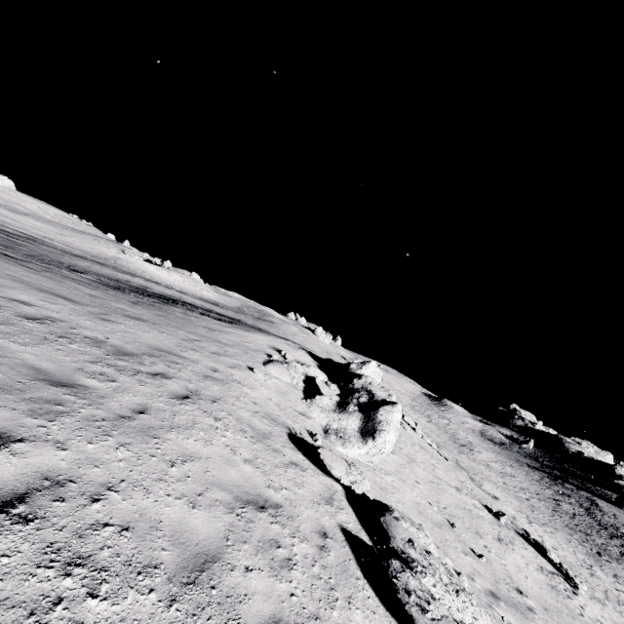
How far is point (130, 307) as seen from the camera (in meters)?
13.0

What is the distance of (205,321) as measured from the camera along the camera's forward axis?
17469mm

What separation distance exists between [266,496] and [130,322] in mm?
7976

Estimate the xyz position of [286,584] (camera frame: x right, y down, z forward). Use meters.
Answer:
(-0.36, 3.75, 4.30)

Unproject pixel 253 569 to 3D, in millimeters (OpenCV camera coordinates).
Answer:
(-781, 3471, 4199)

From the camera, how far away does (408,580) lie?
531 centimetres

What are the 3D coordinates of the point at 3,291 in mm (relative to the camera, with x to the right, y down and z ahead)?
(-8075, -549, 8164)

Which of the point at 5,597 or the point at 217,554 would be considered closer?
the point at 5,597

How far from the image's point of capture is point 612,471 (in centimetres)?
7575

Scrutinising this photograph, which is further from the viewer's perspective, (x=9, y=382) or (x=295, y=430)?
(x=295, y=430)

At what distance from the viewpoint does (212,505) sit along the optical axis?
15.6 feet

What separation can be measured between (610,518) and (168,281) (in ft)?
241

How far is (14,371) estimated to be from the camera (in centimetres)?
526

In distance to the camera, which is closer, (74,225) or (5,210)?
(5,210)

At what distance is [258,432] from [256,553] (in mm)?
3654

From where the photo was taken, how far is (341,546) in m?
5.79

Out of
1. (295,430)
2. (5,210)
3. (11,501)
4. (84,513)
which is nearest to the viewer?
(11,501)

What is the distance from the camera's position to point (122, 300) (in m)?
13.6

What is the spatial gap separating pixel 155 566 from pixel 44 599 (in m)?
1.04

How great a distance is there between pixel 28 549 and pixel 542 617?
14117 millimetres

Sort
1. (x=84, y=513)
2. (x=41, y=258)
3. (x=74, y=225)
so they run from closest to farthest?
(x=84, y=513) → (x=41, y=258) → (x=74, y=225)

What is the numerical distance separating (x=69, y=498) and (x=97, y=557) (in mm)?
800

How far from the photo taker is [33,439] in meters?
4.09
